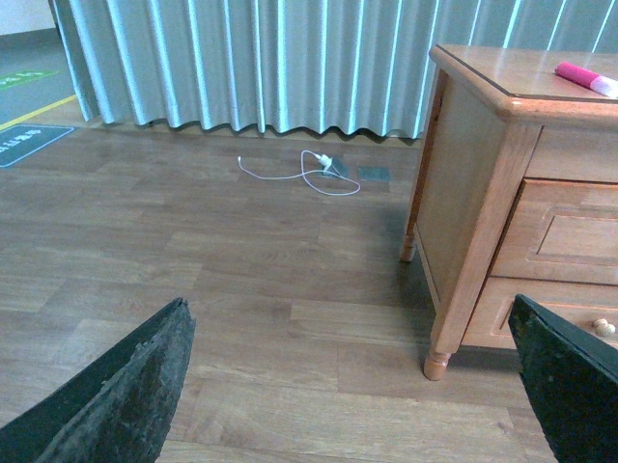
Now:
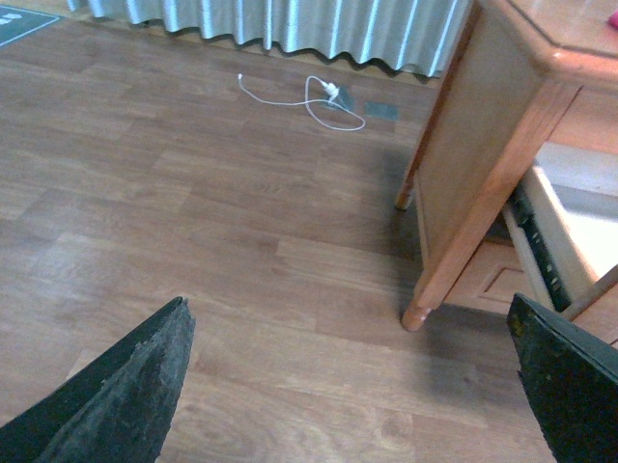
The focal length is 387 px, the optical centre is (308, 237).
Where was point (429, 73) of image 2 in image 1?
[413, 135]
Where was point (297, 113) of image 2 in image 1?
[296, 184]
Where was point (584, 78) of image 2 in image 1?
[543, 119]
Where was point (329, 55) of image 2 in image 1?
[319, 130]
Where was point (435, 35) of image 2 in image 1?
[413, 102]
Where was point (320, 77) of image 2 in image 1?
[313, 151]
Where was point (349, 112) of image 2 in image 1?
[344, 178]
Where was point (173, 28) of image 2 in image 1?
[175, 124]
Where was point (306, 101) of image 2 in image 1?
[303, 173]
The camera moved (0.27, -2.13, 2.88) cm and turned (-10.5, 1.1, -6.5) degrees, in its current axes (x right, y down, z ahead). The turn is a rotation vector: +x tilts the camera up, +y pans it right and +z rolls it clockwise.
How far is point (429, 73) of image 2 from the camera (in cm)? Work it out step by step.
Same point in image 1: (413, 135)
Lens distortion: small
Corrected for the turn = (413, 135) rotated by (10.5, -1.1, 6.5) degrees = (427, 69)
Shift in y = 69 − 73 = -4 px, too small to triangulate
Depth ≈ 154.4 cm
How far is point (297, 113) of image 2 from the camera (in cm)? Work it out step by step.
Same point in image 1: (296, 184)
Lens distortion: small
Corrected for the turn = (296, 184) rotated by (10.5, -1.1, 6.5) degrees = (298, 108)
Shift in y = 108 − 113 = -5 px, too small to triangulate
Depth ≈ 124.6 cm
